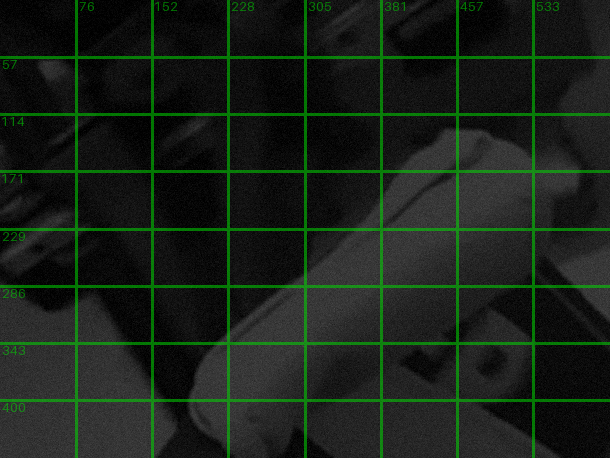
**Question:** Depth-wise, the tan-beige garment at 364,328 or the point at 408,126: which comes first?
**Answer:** the tan-beige garment at 364,328

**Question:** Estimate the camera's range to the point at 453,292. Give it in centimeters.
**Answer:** roughly 9.9 cm

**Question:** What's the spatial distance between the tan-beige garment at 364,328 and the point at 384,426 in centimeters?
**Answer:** roughly 3.1 cm

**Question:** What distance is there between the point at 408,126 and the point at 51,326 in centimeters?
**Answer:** roughly 147.9 cm

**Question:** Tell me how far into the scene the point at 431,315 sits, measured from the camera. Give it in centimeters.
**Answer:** roughly 9.9 cm

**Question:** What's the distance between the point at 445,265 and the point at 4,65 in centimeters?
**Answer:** roughly 45.4 cm

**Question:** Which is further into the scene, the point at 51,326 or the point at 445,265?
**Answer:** the point at 51,326

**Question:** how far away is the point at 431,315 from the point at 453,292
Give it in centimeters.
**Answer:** roughly 0.3 cm

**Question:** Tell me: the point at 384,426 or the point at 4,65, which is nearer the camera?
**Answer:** the point at 384,426

